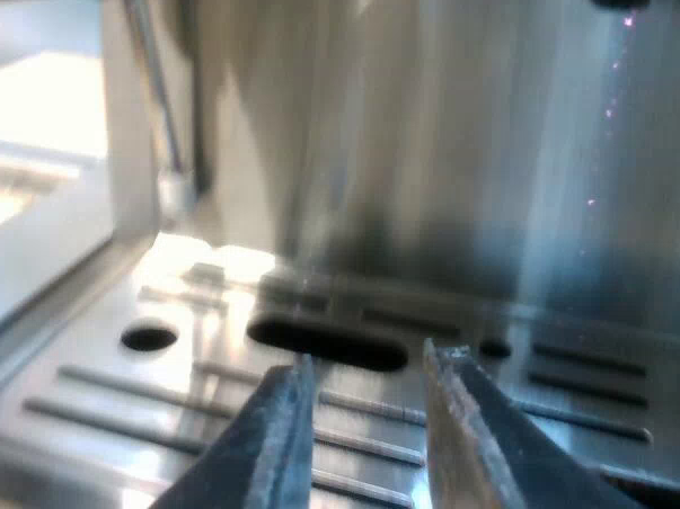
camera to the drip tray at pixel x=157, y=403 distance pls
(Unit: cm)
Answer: 20.4 centimetres or so.
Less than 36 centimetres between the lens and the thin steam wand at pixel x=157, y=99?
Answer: yes
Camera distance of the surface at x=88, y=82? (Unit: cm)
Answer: 62.2 centimetres, roughly.
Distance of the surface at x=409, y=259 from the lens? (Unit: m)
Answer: Somewhere near 0.257 metres.
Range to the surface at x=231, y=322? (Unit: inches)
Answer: Close to 9.5 inches.
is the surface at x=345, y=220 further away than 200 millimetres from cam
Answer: yes
